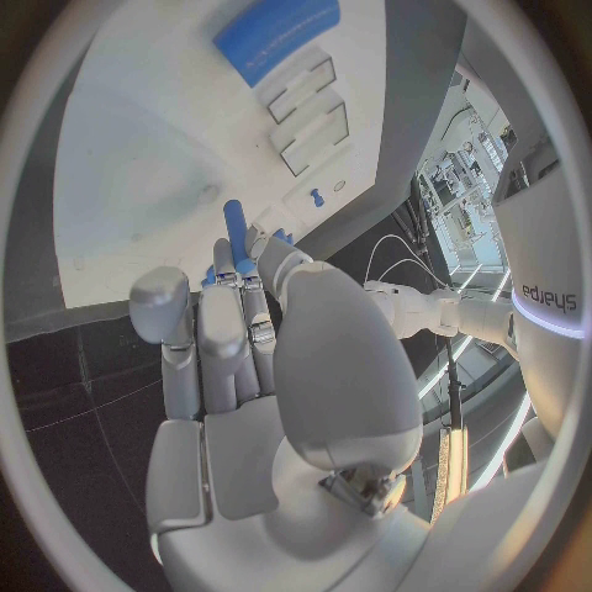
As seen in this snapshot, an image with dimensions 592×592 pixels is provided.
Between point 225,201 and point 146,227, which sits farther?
point 225,201

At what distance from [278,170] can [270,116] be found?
59 mm

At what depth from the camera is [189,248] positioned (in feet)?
0.630

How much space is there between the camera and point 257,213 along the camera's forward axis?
0.693ft

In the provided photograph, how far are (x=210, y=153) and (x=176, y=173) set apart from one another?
0.030 meters

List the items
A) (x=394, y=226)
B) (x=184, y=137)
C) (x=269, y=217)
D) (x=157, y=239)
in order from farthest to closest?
(x=394, y=226), (x=269, y=217), (x=157, y=239), (x=184, y=137)

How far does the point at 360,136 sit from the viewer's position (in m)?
0.162

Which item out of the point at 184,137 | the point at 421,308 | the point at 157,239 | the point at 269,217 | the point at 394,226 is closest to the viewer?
the point at 184,137

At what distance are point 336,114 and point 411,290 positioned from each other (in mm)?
347

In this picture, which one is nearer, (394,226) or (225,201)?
(225,201)

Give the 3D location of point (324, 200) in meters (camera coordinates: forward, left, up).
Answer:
(0.262, -0.059, 0.129)

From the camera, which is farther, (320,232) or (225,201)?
(320,232)

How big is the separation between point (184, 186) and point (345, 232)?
500 mm

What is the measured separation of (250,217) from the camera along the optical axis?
0.212 metres

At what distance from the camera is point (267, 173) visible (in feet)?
0.522

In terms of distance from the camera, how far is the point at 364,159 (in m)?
0.209

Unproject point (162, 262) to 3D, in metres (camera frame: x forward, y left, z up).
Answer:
(0.177, 0.167, 0.034)

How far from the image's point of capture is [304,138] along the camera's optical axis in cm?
12.0

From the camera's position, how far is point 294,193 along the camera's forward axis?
209 mm

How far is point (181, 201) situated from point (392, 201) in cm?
60.0

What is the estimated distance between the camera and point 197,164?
0.357 feet

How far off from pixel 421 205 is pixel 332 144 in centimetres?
65.8

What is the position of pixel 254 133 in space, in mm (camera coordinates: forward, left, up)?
(113, 30, 109)
